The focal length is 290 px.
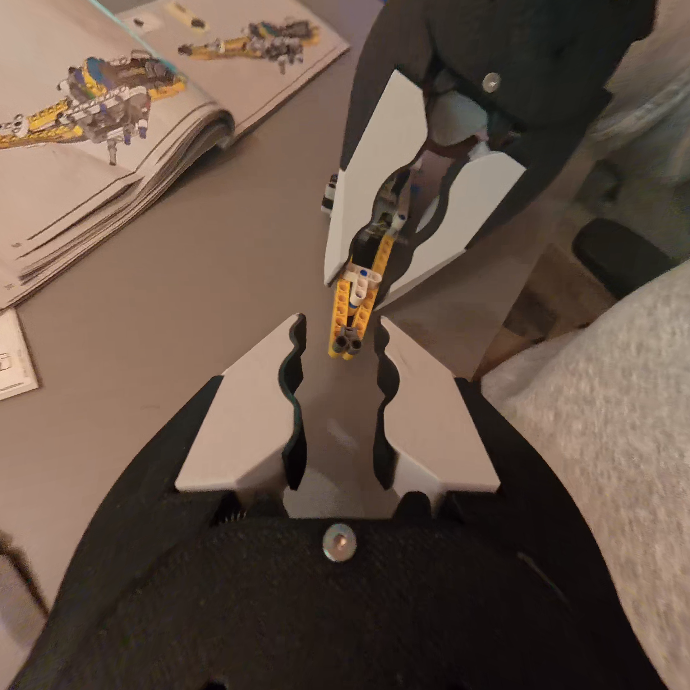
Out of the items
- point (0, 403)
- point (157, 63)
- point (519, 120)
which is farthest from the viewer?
point (157, 63)

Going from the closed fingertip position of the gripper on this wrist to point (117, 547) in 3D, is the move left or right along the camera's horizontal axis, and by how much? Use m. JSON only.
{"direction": "left", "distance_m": 0.041}

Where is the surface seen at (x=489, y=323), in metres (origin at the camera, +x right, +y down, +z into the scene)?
(0.125, -0.019, 0.251)

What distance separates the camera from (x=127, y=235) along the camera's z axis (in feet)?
0.603

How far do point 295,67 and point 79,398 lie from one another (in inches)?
12.43

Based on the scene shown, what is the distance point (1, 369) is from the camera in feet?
0.485

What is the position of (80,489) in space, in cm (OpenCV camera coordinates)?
(-13.2, 7.2, 14.5)

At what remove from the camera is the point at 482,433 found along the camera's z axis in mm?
75

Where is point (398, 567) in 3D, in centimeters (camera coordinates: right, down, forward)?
(0.9, 3.6, 4.7)

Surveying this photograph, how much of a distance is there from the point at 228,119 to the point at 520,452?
0.264 m

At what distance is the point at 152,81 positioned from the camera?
18.1cm

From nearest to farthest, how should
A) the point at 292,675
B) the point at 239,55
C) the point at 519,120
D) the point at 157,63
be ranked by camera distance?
the point at 292,675, the point at 519,120, the point at 157,63, the point at 239,55

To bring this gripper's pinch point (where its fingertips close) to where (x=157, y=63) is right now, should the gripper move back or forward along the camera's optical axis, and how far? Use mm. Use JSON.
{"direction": "forward", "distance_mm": 32}

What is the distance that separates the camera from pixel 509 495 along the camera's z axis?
62 millimetres

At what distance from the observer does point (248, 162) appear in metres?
0.224

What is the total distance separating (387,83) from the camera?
115 mm

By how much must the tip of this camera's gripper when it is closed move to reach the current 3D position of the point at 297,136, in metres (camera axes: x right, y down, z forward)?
(-0.041, -0.162, 0.093)

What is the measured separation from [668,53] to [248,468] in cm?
29.9

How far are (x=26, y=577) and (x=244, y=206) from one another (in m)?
0.234

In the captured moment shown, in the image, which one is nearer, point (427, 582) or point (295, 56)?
point (427, 582)

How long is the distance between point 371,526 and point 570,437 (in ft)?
0.496

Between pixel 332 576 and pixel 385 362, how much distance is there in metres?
0.069

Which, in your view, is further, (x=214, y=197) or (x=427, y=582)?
(x=214, y=197)

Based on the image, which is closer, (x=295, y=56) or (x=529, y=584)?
(x=529, y=584)

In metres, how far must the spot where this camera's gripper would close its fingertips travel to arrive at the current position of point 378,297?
0.033

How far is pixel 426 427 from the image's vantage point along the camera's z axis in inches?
3.01

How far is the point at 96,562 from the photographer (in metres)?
0.051
